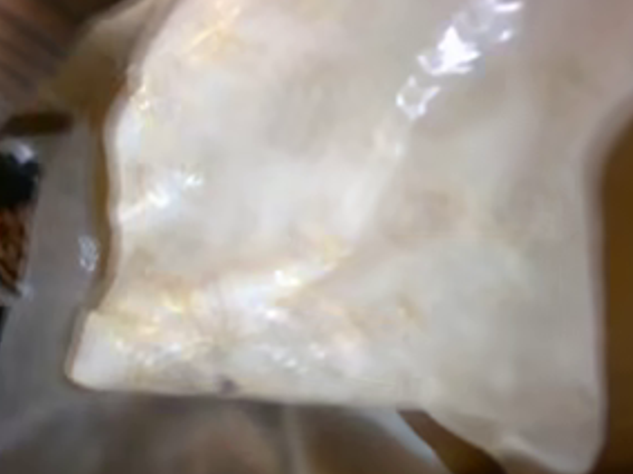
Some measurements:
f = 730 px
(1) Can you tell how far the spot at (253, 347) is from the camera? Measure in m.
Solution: about 0.100 m
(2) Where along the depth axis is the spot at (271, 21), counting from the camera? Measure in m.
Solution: about 0.101 m
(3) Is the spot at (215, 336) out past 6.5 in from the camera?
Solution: nope
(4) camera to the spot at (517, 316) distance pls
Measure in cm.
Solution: about 9.2 cm
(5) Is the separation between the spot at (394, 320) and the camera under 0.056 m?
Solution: nope
